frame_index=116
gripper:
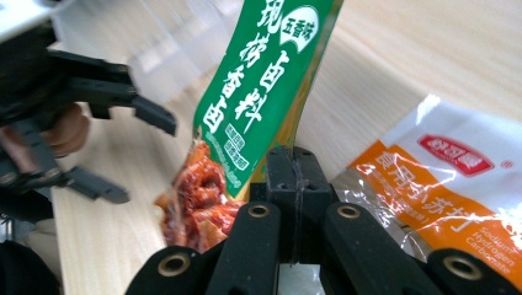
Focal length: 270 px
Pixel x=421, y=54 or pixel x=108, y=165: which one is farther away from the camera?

Pixel x=108, y=165

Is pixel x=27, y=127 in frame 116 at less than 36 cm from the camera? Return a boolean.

True

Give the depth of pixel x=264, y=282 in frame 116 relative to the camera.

4.8 cm

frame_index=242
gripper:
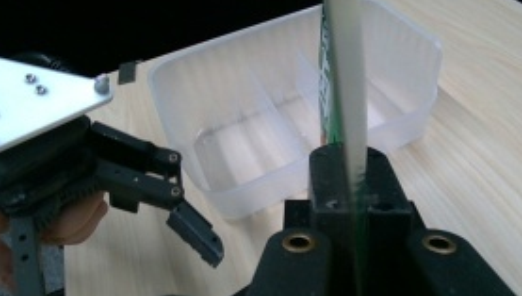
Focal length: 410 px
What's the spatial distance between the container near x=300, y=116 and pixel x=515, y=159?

21.2 cm

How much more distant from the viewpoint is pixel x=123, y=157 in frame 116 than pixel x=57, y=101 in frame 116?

9.6 cm

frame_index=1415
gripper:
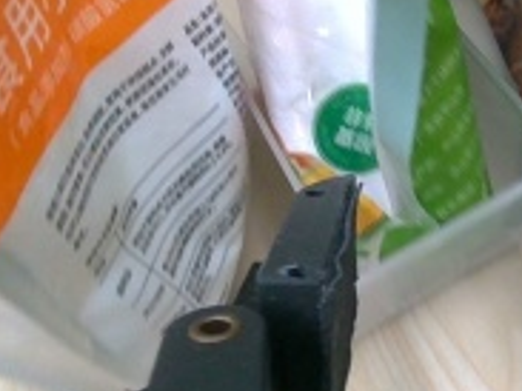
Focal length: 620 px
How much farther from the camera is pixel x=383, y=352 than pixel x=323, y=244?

12.0 cm

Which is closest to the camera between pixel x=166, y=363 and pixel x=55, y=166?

Pixel x=166, y=363

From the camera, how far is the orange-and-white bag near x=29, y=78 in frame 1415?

12.5 cm

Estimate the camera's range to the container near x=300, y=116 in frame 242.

43.8 cm

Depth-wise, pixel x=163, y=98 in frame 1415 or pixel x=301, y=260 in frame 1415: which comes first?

Pixel x=301, y=260 in frame 1415

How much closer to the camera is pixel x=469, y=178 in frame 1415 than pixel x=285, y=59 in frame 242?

25.1 cm

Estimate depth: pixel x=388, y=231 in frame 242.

7.5 cm

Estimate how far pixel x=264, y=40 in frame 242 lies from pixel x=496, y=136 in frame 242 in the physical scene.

24.4 cm

